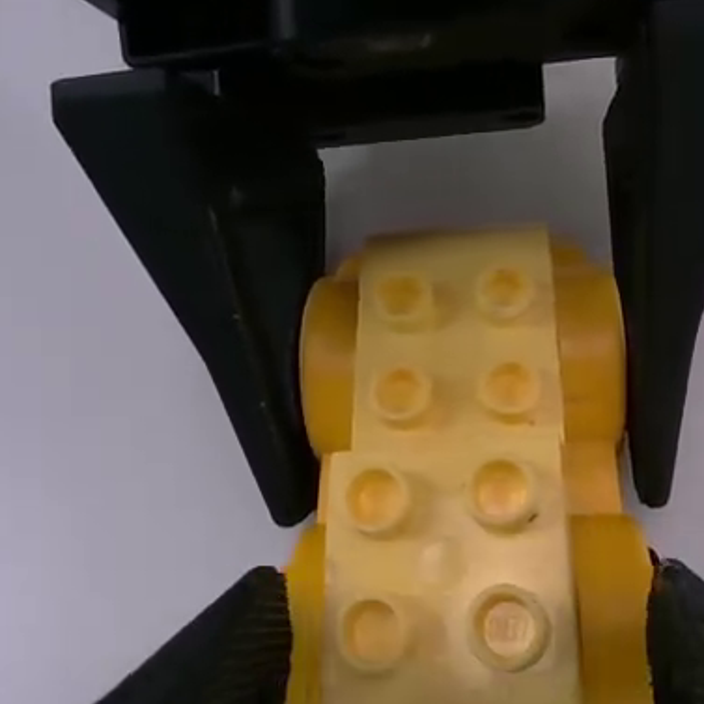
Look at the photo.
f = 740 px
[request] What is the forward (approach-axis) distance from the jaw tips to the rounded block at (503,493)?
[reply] 0.4 in
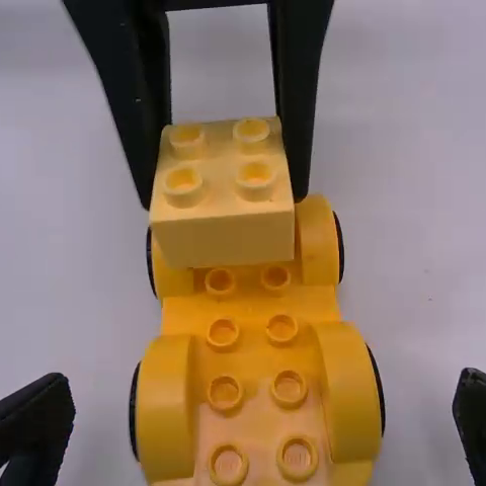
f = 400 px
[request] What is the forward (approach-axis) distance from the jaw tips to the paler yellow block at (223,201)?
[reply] 0.7 in
